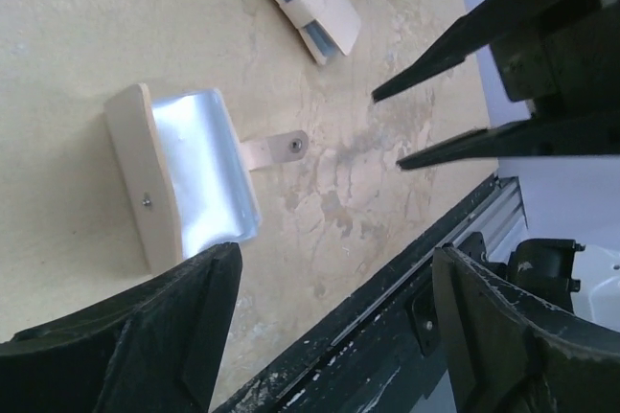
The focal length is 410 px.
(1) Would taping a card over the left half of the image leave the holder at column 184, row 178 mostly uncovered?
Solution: No.
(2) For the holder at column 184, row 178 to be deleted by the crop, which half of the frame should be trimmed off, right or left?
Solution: Left.
